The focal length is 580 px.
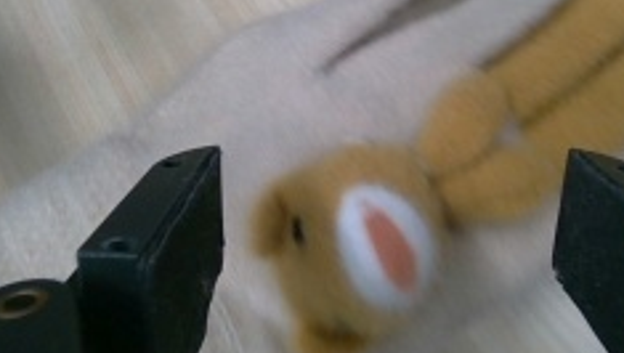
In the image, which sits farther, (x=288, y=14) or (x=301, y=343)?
(x=288, y=14)

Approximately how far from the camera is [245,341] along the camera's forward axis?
0.438ft

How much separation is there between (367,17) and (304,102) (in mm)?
30

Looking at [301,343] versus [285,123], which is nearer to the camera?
[301,343]

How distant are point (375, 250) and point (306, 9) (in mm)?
77

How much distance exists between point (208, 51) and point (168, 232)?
0.389 ft

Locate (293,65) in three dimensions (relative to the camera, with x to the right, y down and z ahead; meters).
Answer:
(-0.005, -0.030, 0.153)

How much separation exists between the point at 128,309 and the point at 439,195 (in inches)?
3.22

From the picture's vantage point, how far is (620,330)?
0.261 ft

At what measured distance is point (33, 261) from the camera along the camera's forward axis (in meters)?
0.154

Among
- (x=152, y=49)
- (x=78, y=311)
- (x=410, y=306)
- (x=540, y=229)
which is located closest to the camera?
(x=78, y=311)

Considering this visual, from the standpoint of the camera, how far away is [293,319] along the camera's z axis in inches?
4.85

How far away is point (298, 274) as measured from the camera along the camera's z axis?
11.8 cm

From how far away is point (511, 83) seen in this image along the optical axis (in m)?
0.141

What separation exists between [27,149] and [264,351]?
104 millimetres

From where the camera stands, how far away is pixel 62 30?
19.0 cm

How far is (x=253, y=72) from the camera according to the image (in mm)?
155

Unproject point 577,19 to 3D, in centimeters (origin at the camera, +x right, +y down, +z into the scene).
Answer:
(6.8, -4.0, 14.2)

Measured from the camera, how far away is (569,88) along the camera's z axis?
14.2cm

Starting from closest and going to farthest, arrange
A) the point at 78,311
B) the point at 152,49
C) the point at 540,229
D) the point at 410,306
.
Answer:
the point at 78,311, the point at 410,306, the point at 540,229, the point at 152,49

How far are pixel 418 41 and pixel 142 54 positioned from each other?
0.090 metres

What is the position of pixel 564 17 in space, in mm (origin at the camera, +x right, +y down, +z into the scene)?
(65, -41, 143)

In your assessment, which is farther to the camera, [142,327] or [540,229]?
[540,229]
